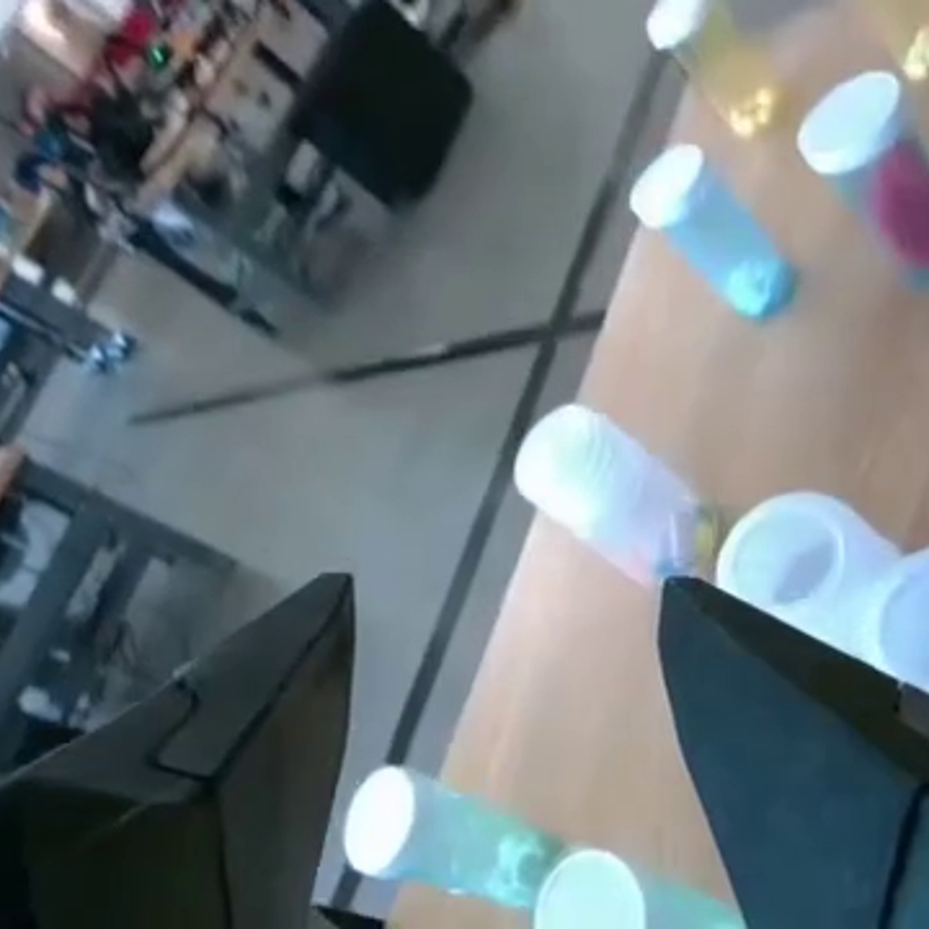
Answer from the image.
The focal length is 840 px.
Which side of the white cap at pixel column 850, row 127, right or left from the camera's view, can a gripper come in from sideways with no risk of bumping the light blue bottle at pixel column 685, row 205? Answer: right
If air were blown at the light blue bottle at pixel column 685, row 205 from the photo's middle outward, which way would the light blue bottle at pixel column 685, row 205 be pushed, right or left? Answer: right
